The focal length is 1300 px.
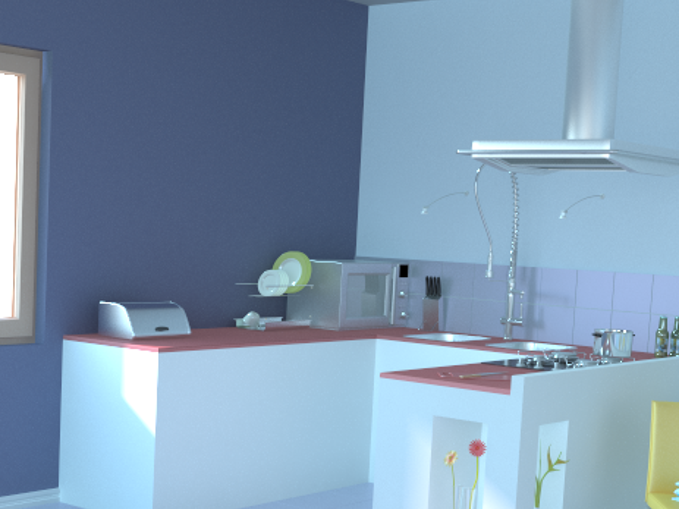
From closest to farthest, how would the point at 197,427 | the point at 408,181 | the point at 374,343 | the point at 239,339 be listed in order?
the point at 197,427 → the point at 239,339 → the point at 374,343 → the point at 408,181

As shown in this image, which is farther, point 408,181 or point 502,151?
point 408,181

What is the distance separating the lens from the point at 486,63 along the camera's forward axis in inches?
271

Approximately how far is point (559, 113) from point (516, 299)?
0.95 m

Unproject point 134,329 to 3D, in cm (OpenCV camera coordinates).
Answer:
(-89, 32, 560)

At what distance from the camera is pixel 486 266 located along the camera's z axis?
685 cm

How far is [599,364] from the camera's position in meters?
5.37

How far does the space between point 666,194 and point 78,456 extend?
9.83 ft

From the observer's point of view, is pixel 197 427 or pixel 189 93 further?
pixel 189 93

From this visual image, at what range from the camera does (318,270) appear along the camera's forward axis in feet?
22.1

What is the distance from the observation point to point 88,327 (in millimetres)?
5800

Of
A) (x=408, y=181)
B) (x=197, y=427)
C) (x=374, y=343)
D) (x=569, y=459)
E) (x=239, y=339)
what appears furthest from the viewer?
(x=408, y=181)

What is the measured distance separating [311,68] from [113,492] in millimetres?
2627

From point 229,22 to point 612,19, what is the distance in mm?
1977

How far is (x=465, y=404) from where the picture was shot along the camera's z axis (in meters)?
4.62

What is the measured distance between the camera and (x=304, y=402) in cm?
611

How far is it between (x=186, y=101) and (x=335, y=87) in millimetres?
1159

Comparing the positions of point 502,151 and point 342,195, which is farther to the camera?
point 342,195

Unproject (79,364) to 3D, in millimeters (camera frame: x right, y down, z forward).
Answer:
(-1135, 479, 5612)

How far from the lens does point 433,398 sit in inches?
185

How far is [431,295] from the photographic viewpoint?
6991mm

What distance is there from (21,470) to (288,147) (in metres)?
2.29

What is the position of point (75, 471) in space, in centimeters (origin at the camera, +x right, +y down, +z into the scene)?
(-116, 96, 563)
